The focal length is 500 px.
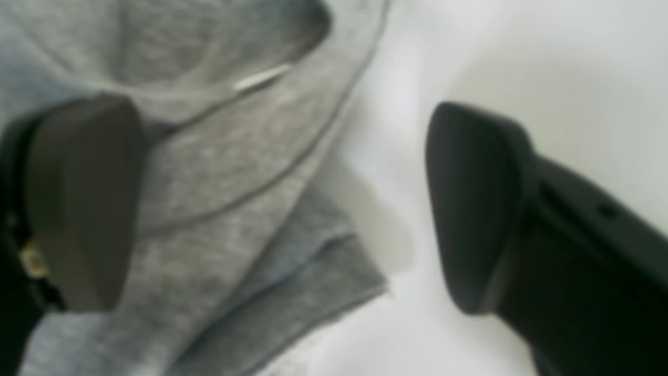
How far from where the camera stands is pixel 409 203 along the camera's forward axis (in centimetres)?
13.0

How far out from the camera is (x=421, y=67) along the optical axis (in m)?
0.136

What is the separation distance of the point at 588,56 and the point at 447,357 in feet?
0.262

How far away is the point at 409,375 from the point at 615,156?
73mm

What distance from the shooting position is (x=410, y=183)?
5.15 inches

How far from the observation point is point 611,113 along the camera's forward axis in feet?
0.393

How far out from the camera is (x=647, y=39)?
11.7cm

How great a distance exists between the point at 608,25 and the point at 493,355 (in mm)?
82

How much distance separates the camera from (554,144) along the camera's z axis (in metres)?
0.123

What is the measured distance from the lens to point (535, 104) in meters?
0.125

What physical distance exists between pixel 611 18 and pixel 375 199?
6.8cm

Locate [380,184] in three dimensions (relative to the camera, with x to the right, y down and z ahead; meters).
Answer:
(0.011, -0.001, 0.126)

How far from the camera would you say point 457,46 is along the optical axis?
13.2cm

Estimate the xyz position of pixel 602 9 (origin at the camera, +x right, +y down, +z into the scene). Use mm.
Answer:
(61, -41, 120)

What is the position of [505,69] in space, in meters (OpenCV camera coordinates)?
(0.042, -0.029, 0.128)

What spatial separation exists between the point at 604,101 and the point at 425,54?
0.043 metres

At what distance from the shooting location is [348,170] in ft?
0.404
